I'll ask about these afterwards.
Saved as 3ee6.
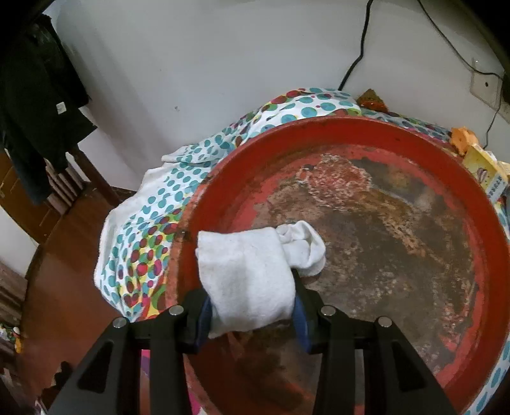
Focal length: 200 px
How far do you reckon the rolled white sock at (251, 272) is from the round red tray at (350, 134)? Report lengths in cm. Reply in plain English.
A string stretched from the rolled white sock at (251, 272) to the round red tray at (350, 134) would measure 21.3 cm.
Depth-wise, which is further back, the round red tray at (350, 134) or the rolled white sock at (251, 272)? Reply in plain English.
Of the pair the round red tray at (350, 134) and the rolled white sock at (251, 272), the one farther out is the round red tray.
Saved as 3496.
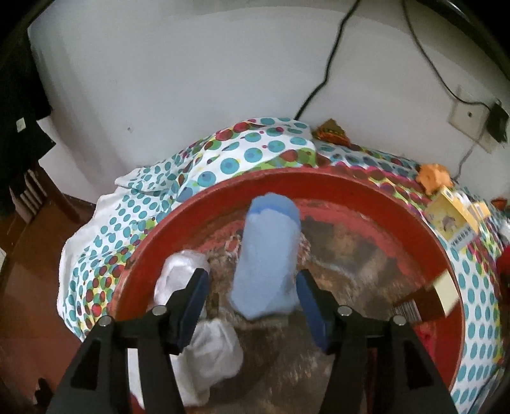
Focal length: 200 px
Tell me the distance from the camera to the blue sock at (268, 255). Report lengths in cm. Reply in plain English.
The blue sock at (268, 255) sits 13.6 cm from the camera.
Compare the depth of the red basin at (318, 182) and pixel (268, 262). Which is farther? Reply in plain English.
Between the red basin at (318, 182) and pixel (268, 262), the one lying at greater depth is the red basin at (318, 182).
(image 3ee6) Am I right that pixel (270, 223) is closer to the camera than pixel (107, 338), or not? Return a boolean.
False
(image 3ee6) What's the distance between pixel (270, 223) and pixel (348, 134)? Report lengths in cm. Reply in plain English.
The estimated distance from pixel (348, 134) to pixel (270, 223) is 15.5 cm.
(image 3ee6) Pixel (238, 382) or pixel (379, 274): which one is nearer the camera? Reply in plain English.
Measured from the camera, the closer of pixel (238, 382) and pixel (379, 274) is pixel (238, 382).
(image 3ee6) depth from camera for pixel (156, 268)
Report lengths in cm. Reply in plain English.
The photo places pixel (156, 268) at a depth of 28.2 cm.
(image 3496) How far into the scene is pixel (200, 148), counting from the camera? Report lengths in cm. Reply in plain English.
The camera depth at pixel (200, 148) is 36.3 cm.
